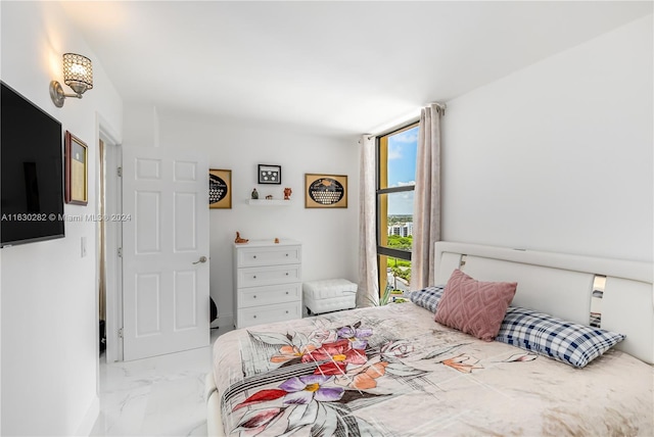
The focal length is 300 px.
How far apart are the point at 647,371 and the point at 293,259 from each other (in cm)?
291

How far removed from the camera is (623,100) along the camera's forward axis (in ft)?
5.73

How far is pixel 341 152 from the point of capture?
436 centimetres

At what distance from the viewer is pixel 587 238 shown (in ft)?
6.23

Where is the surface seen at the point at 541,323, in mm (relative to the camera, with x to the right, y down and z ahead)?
(1240, 607, 1748)

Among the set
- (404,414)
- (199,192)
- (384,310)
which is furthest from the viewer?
(199,192)

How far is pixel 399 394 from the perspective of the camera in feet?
4.09

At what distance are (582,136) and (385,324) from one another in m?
1.76

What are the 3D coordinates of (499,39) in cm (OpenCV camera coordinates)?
(106, -110, 186)

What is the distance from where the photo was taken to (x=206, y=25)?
173 cm

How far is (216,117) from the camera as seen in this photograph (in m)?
3.41

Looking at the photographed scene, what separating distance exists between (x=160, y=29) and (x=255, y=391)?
2016 millimetres

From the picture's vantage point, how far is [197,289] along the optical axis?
3090 millimetres

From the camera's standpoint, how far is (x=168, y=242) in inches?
117

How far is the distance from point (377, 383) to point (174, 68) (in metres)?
2.47

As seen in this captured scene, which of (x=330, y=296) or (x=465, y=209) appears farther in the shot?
(x=330, y=296)

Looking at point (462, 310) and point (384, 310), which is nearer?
point (462, 310)

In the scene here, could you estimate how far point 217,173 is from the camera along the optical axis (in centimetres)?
362

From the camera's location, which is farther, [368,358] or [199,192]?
[199,192]

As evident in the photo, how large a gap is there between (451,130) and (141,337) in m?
3.54

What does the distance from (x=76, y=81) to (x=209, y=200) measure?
2155 millimetres

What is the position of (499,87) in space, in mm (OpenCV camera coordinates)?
(1387, -1058, 2432)

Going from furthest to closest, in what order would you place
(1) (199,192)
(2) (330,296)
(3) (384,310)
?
(2) (330,296) > (1) (199,192) > (3) (384,310)
